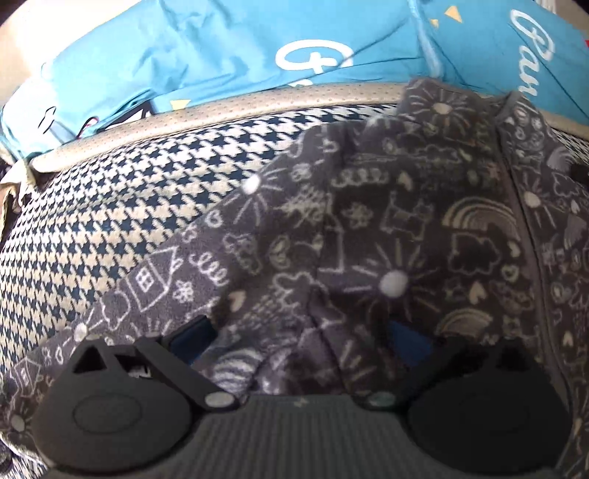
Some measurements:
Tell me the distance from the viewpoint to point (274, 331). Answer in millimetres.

130

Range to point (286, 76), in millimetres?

246

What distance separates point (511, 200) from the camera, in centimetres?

15.4

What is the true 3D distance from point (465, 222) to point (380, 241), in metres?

0.061

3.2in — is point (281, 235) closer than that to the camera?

No.

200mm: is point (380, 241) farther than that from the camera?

No.

